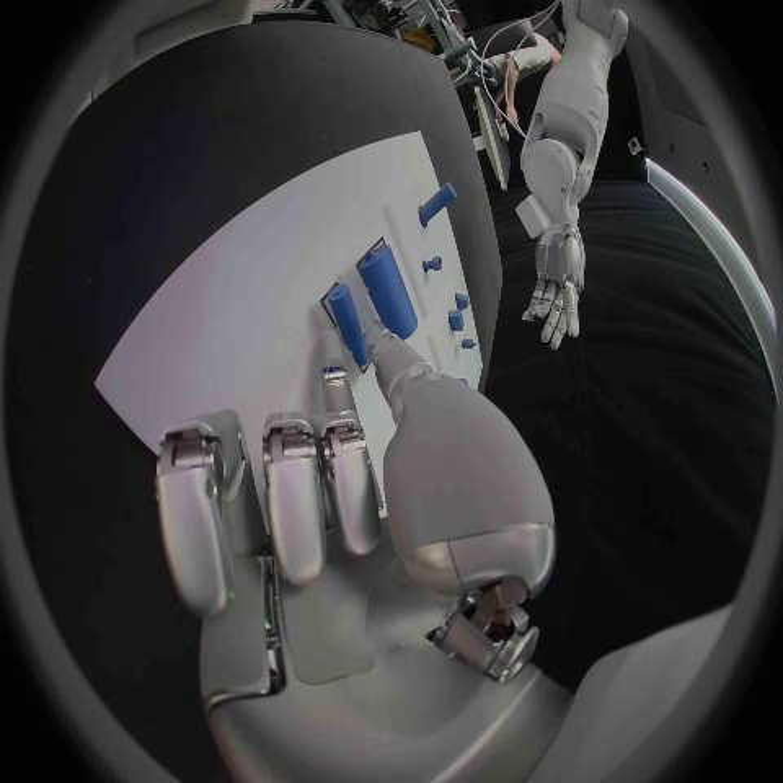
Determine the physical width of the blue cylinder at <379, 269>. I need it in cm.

about 2.7 cm

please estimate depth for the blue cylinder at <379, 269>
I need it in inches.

about 5.7 in

